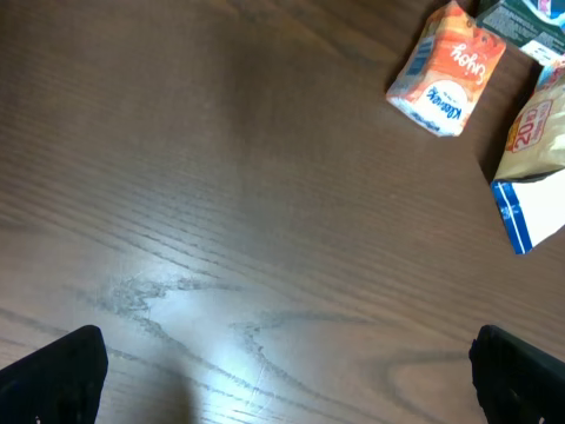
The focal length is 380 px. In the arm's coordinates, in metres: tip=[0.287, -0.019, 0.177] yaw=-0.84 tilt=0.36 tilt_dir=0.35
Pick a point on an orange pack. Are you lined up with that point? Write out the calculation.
Orange pack: pixel (443, 78)
Where the gripper would land: (247, 229)
Error right in the picture ~ 0.123 m
Error up in the picture ~ 0.103 m
Picture right, in the arm's axes = (cos(yaw), sin(yaw)) = (cos(-0.84), sin(-0.84)) = (0.667, -0.745)
Picture up, in the arm's axes = (-sin(yaw), cos(yaw)) = (0.745, 0.667)
Move = error right * picture right + error up * picture up = 0.123 * (0.667, -0.745) + 0.103 * (0.745, 0.667) = (0.159, -0.023) m
Target = tip + move = (0.287, -0.019) + (0.159, -0.023) = (0.446, -0.042) m
Distance to move = sqrt(0.159**2 + (-0.023)**2) = 0.161 m
Lined up (within 0.02 m)? 0.161 >= 0.02, so no
